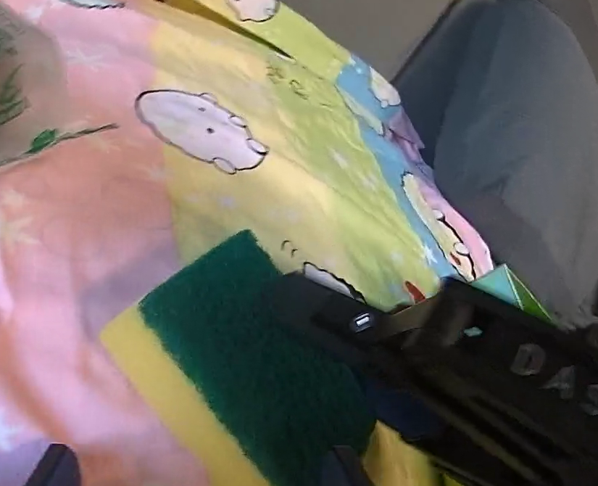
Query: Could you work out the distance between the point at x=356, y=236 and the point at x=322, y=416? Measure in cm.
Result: about 17.0 centimetres
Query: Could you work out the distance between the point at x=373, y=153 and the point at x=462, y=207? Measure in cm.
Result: about 18.8 centimetres
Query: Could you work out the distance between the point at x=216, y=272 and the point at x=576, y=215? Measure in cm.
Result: about 73.1 centimetres
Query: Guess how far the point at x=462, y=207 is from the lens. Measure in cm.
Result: about 56.8 centimetres
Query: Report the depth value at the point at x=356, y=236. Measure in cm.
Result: about 29.5 centimetres
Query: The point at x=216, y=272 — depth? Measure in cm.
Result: about 13.7 centimetres
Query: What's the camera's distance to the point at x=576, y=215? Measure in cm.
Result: about 66.1 centimetres
